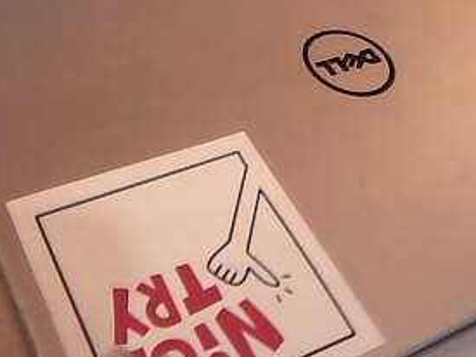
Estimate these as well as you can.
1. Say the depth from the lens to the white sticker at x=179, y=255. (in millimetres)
251 millimetres or so.
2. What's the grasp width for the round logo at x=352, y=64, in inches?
Best guess: 1.6 inches.
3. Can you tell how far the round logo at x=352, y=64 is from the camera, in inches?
Somewhere near 13.1 inches.
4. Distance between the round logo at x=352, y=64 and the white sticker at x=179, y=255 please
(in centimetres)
I'd say 12.4 centimetres.
